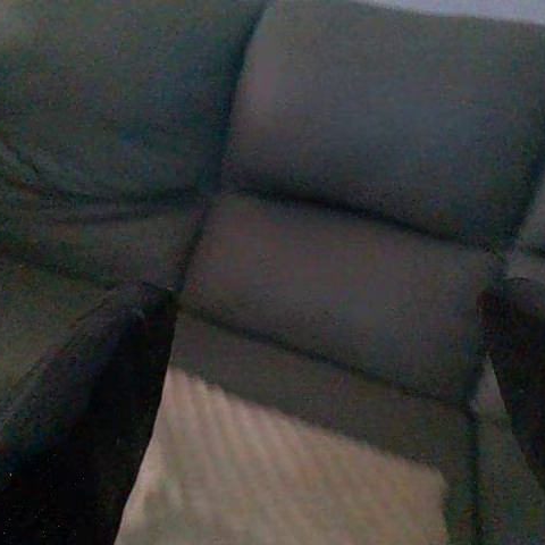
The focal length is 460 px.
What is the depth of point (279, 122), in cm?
72.0
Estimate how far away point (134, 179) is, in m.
0.797
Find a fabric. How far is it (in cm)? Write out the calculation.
Location: (401, 116)
Edges: (244, 70), (540, 144)
Span in the image = √((540 − 244)² + (144 − 70)²) = 305 px
Actual span ≈ 46.0 cm
Depth = focal length × actual span ÷ span in the image = 460 × 46.0 ÷ 305 = 69.4 cm
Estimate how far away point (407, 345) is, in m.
0.683
